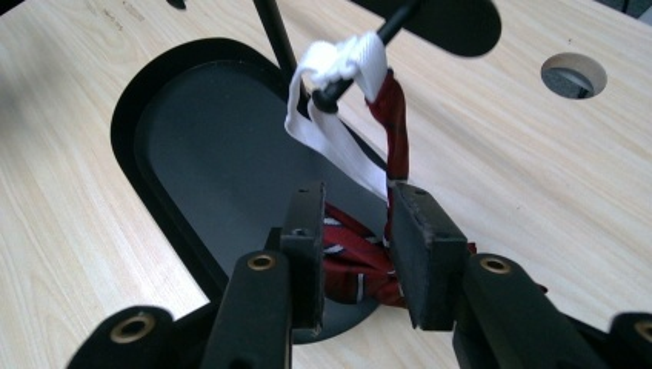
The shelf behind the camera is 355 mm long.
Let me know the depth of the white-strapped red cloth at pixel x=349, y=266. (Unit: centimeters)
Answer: The scene depth at the white-strapped red cloth at pixel x=349, y=266 is 17.9cm.
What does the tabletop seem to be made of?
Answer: It seems to be made of light wood or a wood-look laminate.
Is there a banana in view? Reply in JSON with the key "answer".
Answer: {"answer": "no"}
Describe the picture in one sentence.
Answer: A black robot gripper is positioned around a striped red fabric item with a white strap, which hangs from a black stand with an oval tray base on a light wood-patterned table.
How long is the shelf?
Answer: The shelf is 355 mm long.
